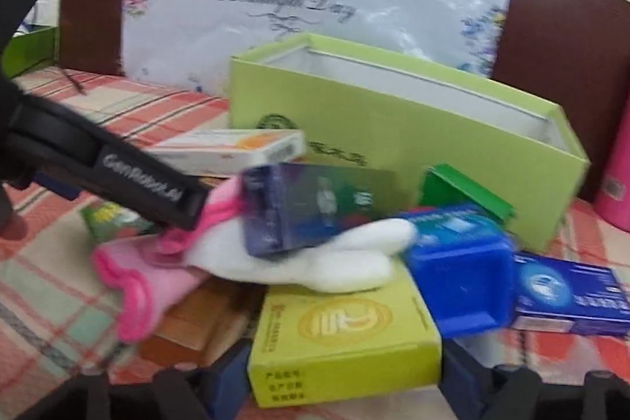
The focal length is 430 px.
**Question:** Toward which side of the frame must the box seen at (319,348) be moved to get to the brown headboard seen at (572,44)? Say left or right. Format: JSON
**Answer:** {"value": "right"}

**Question:** Measured from the camera, is the box seen at (319,348) closer or farther than the brown headboard seen at (572,44)? Format: JSON
**Answer:** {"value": "closer"}

**Question:** To get the brown headboard seen at (572,44) onto the box seen at (319,348), is the required image direction down or up? Format: JSON
**Answer:** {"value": "down"}

